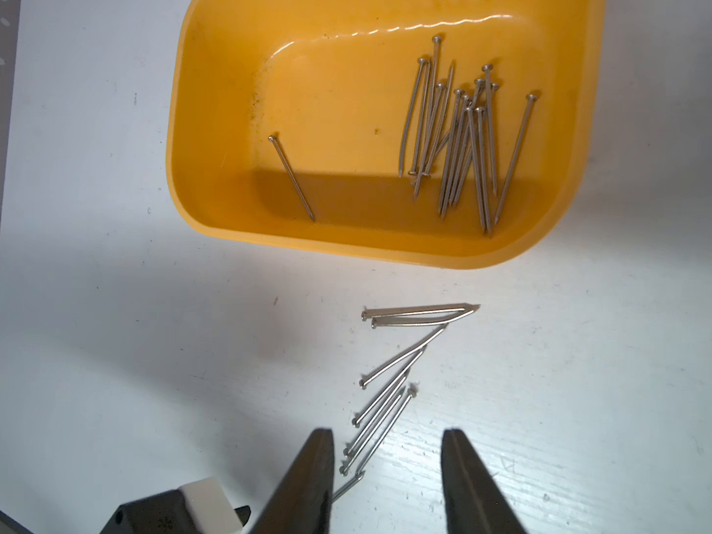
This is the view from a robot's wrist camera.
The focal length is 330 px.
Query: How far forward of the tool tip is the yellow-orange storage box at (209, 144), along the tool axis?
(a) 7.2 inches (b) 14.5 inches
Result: (a)
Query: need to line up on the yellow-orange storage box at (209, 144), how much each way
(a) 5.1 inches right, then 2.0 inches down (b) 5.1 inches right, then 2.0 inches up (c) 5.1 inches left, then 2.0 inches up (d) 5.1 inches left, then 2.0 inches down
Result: (c)
